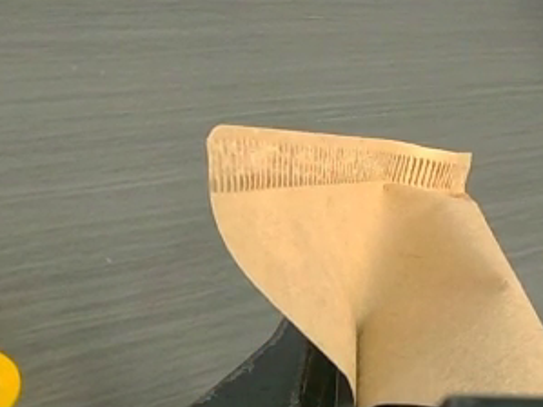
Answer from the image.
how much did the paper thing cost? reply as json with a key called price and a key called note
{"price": null, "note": "can't tell the price from a photo"}

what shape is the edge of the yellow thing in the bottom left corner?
rounded, curved edge

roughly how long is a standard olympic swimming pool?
50 metres

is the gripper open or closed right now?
it looks closed, pinching the brown paper item.

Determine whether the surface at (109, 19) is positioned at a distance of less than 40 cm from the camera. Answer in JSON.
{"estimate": false}

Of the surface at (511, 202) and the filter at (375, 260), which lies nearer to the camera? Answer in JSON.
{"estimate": "filter at (375, 260)"}

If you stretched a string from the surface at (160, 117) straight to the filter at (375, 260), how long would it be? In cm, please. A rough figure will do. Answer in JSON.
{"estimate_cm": 47}

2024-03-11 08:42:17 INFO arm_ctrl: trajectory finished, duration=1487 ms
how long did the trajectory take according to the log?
the trajectory took 1487 ms.

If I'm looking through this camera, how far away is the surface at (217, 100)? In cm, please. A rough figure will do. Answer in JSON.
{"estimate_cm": 60}

